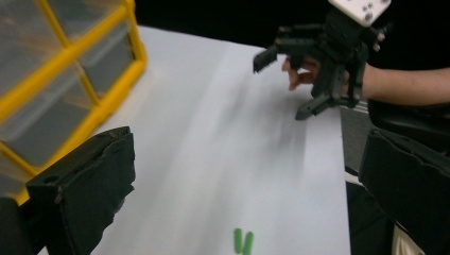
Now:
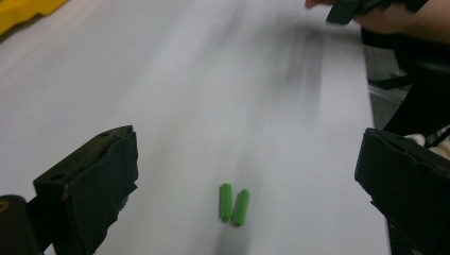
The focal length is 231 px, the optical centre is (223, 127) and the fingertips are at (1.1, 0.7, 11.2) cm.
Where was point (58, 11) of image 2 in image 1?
[121, 108]
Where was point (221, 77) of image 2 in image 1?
[231, 145]
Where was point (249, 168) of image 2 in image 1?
[249, 210]
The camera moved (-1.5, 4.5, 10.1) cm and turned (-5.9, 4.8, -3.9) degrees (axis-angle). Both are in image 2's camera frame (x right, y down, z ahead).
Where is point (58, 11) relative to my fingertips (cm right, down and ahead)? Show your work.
In image 1: (121, 108)
Lens distortion: small
Without the rotation = (121, 108) rotated by (5.9, -4.8, 3.9) degrees = (98, 74)
Disparity in y = 74 - 11 = 63 px
Pixels from centre = 74 - 127 = -53 px
Depth = (focal length * move down - pixels from centre * move ahead) / disparity = (231 * 4.5 - (-53) * 10.1) / 63 = (1039.5 - (-535.3)) / 63 = 1574.8 / 63 = 25.0 cm
Right of the camera ~ -18.1 cm
Down from the camera ~ -12.7 cm
From the fingertips = (right, down, depth) - fingertips = (-18.1, -12.7, 25.0) - (1.1, 0.7, 11.2) = (-19.2, -13.4, 13.8) cm
Between the fingers? no
